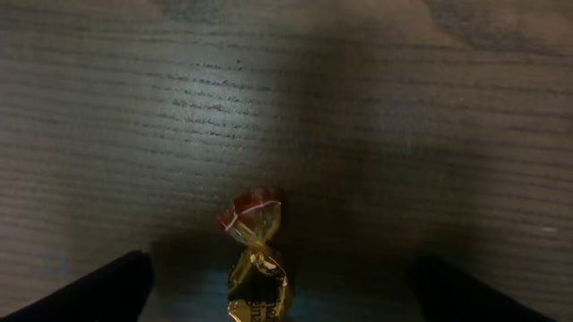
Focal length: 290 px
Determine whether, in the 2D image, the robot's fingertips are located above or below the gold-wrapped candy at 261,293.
above

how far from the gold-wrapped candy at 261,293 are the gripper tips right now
roughly 0.017 m

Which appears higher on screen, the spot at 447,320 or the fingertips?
the fingertips

